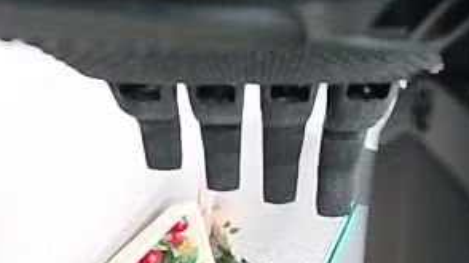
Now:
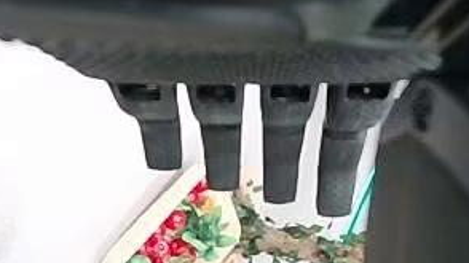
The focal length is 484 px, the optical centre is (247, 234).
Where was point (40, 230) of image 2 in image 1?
out of view
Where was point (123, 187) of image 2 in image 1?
[101, 226]
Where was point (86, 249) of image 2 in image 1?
out of view
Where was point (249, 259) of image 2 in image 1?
out of view
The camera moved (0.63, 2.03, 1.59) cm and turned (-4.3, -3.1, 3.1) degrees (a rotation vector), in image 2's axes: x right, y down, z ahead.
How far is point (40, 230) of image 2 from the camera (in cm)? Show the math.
Same point in image 1: out of view, so can't triangulate
Depth ≈ 87.3 cm
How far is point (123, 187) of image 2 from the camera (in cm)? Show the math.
Same point in image 1: (101, 226)
Lens distortion: small
With the camera's turn undone = (101, 226) rotated by (4.3, 3.1, -3.1) degrees = (127, 197)
Parallax in y = 197 − 187 = 10 px
Pixels from centre = 197 − 234 = -37 px
Depth = (focal length × move down − pixels from centre × move ahead) ÷ parallax = (484 × 2.03 − (-37) × 1.59) ÷ 10 = (982.52 − (-58.83)) ÷ 10 = 1041.35 ÷ 10 = 104.1 cm
